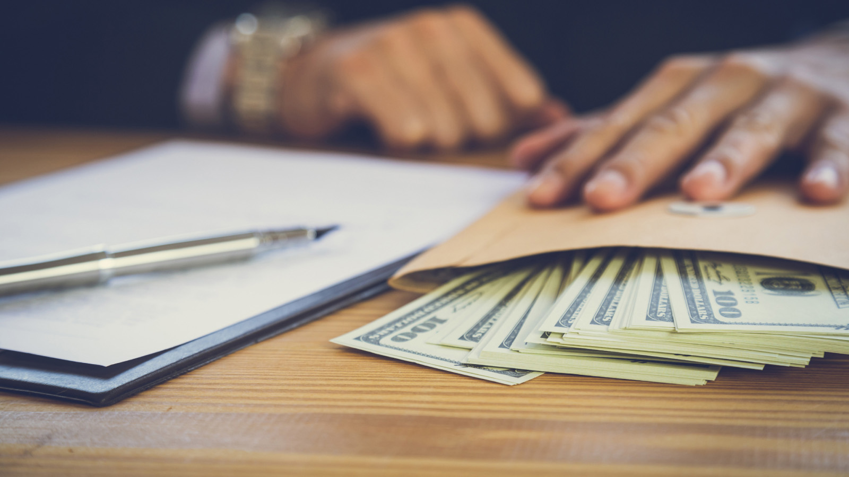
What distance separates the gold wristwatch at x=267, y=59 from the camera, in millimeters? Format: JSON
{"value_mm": 344}
